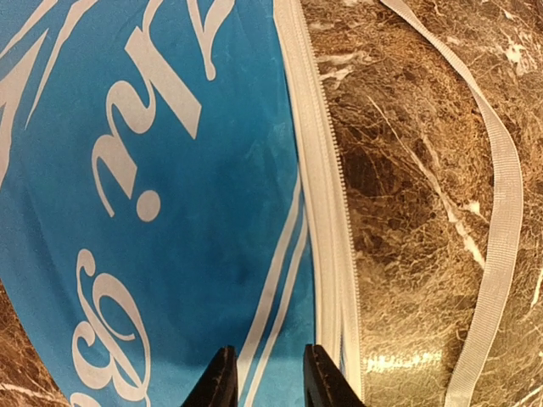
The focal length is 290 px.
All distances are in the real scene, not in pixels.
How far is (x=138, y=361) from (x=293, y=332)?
0.249ft

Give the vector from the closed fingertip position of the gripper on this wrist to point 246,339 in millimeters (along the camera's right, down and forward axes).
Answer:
(-10, 3, 22)

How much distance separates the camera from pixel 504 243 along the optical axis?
12.2 centimetres

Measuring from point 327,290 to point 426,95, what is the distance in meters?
0.105

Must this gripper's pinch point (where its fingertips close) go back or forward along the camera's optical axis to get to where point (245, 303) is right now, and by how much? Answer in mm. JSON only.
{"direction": "forward", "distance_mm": 22}

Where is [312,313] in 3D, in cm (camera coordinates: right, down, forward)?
(2.0, 4.6, 11.6)

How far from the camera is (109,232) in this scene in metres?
0.117

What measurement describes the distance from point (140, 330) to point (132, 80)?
0.374ft

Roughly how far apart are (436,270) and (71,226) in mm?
177

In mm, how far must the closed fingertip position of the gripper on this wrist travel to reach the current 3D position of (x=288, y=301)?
28

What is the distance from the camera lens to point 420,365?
0.123 meters

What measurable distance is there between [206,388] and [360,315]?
0.084 m

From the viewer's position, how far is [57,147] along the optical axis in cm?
11.7

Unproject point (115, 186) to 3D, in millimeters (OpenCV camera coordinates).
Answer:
(-65, -8, 116)

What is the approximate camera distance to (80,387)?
11.8 centimetres

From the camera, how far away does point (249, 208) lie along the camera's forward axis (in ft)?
0.373

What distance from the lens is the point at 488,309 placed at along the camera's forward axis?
0.123 meters

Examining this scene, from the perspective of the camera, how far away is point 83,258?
0.383ft

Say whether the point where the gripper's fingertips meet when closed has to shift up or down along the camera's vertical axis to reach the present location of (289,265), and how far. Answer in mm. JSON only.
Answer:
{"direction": "up", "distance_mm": 29}

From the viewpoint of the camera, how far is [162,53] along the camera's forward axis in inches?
4.52

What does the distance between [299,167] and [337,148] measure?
0.022 metres

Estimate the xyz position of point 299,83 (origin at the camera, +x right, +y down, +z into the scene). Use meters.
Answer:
(0.015, -0.051, 0.115)
